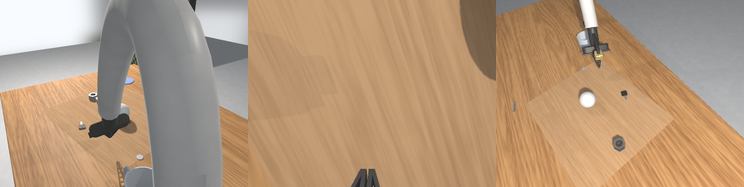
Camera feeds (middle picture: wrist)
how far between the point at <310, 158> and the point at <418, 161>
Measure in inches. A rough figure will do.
3 inches
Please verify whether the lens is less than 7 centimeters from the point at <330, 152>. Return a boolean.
false
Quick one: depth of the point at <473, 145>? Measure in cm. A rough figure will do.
15 centimeters
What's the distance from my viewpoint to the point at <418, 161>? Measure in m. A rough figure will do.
0.15 meters
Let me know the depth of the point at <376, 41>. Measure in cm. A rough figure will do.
14 centimeters
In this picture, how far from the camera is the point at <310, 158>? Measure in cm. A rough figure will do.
14 centimeters
